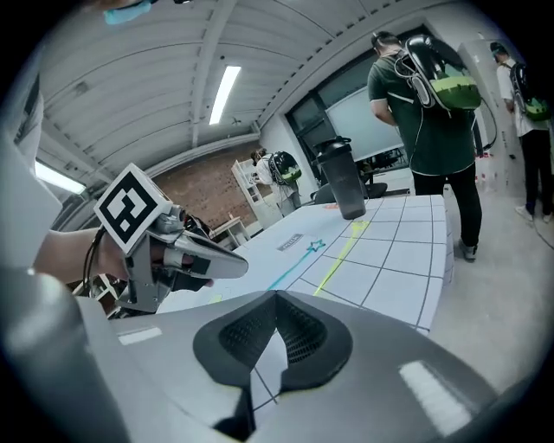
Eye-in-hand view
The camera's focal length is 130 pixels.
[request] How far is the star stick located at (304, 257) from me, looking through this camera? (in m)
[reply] It's about 0.280 m away.
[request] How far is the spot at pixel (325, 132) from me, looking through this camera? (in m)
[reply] It's about 2.499 m away.
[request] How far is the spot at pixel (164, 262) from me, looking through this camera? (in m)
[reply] It's about 0.110 m away.
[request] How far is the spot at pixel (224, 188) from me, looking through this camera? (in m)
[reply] It's about 3.154 m away.
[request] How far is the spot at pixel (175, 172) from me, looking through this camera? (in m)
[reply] It's about 2.524 m away.
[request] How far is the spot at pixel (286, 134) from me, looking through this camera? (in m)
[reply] It's about 2.854 m away.
